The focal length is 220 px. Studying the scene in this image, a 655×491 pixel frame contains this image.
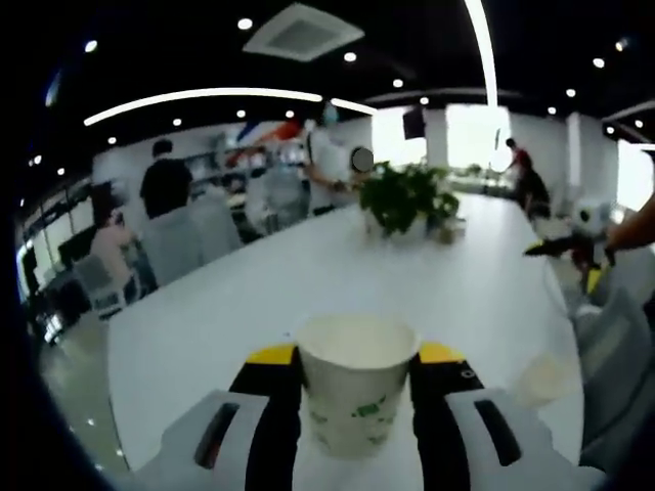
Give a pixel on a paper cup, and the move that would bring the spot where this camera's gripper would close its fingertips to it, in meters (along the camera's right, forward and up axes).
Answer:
(354, 394), offset (0.005, -0.045, -0.011)

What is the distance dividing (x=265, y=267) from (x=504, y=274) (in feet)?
2.524

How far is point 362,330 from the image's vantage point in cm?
10.6

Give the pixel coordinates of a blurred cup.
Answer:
[546,378]

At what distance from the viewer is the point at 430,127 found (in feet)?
15.160

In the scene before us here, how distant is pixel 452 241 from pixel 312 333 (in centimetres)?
78.1

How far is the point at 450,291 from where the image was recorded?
0.500 meters

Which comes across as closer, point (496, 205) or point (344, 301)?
point (344, 301)

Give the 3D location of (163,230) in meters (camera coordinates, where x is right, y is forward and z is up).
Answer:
(-0.743, 0.633, 0.084)

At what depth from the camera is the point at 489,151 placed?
3913mm

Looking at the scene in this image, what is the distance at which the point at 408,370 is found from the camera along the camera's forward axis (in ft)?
0.281

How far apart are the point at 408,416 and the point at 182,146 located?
5.248 metres

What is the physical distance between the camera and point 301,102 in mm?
5041

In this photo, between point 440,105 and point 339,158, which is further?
point 440,105

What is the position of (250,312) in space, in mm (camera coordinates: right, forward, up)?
(-243, 486, -150)

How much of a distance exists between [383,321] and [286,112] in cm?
638.0

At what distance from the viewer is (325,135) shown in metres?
1.345

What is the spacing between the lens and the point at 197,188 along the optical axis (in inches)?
144.62

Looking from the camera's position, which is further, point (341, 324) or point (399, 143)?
point (399, 143)

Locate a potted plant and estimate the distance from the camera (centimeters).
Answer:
(406, 199), 67.9 centimeters
